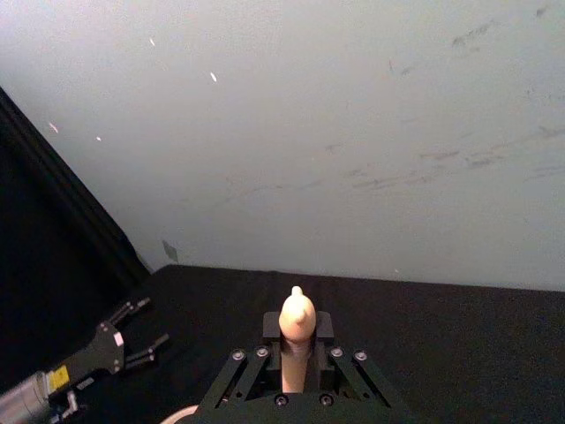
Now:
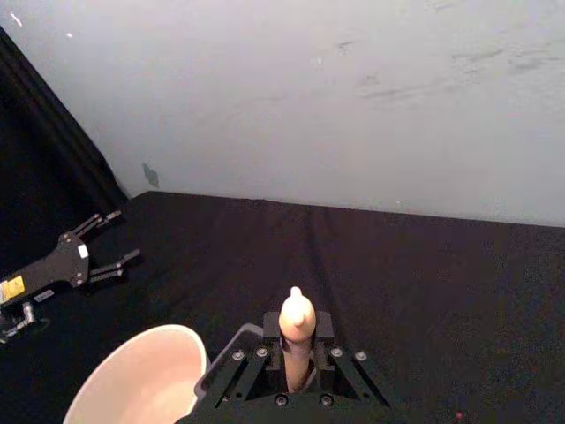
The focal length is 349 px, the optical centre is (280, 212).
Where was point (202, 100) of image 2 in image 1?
[215, 188]
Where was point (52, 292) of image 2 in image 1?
[92, 380]
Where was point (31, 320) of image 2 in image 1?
[75, 408]
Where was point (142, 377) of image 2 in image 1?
out of view
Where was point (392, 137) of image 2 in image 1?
[382, 217]
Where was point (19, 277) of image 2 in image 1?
[64, 367]
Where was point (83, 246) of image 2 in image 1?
[118, 333]
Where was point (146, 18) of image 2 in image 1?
[164, 126]
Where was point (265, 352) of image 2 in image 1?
on the gripper
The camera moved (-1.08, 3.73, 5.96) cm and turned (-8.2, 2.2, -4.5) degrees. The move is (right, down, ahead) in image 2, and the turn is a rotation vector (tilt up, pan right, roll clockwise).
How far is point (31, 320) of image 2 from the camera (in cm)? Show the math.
Same point in image 1: (75, 408)
Lens distortion: small
Corrected for the turn = (75, 408) rotated by (8.2, -2.2, 4.5) degrees = (58, 334)
Disparity in x = 58 - 31 = 27 px
Pixels from centre = 58 - 280 = -222 px
Depth = (focal length × move right - pixels from centre × move ahead) / disparity = (349 × (-1.08) - (-222) × 5.96) / 27 = (-376.92 - (-1323.12)) / 27 = 946.2 / 27 = 35.0 cm
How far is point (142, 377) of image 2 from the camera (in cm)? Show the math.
Same point in image 1: out of view, so can't triangulate
Depth by eye ≈ 34.0 cm
